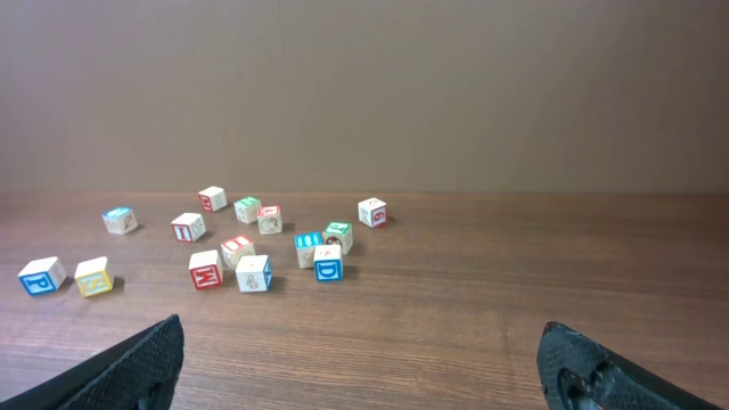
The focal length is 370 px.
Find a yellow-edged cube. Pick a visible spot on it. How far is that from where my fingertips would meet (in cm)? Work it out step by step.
Where the fingertips would meet: pixel (360, 339), depth ≈ 9.5 cm
Yellow-edged cube: pixel (95, 280), depth ≈ 42.0 cm
Forward = object depth − fingertip depth = 42.0 − 9.5 = 32.5 cm
Right of the fingertips ≈ -30.5 cm
Down from the fingertips ≈ 5.4 cm
Straight-line distance = √(forward² + right² + down²) = √(32.5² + (-30.5)² + 5.4²) = 44.9 cm
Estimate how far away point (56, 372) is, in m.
0.326
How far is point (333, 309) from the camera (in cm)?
38.1
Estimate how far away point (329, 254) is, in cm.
41.6
